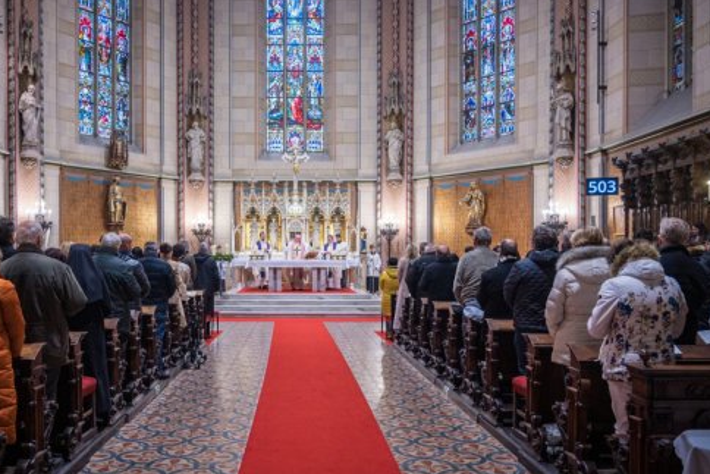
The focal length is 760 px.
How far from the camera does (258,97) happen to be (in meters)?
24.3

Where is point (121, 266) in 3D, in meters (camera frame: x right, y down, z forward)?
(-2.35, 0.30, 7.45)

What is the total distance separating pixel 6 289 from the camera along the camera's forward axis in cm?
442

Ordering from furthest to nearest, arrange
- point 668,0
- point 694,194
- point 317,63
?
point 317,63 → point 668,0 → point 694,194

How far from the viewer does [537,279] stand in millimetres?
6554

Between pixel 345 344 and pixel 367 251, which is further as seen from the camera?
pixel 367 251

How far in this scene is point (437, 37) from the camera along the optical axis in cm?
2325

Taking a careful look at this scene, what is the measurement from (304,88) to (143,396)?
17.7 metres

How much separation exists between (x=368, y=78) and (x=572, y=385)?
19.9 m

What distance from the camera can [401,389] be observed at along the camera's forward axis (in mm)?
9092

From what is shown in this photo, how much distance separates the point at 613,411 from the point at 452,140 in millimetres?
18683

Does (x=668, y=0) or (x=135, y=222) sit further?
(x=135, y=222)

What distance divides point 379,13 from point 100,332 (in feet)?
63.8

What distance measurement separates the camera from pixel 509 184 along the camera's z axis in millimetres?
21066

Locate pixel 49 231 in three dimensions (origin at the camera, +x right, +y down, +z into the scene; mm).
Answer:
(-7533, -139, 18122)

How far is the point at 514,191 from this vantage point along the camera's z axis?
20939 millimetres

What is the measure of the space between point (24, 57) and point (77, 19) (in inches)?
118

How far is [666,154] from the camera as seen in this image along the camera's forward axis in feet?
45.1

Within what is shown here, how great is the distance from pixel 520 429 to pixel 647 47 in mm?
12091

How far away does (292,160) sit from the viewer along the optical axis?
934 inches

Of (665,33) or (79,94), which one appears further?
(79,94)

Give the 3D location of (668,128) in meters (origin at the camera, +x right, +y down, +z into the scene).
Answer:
(5.63, -1.97, 14.10)

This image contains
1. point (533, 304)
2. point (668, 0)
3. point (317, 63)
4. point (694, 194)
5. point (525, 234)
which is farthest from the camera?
point (317, 63)
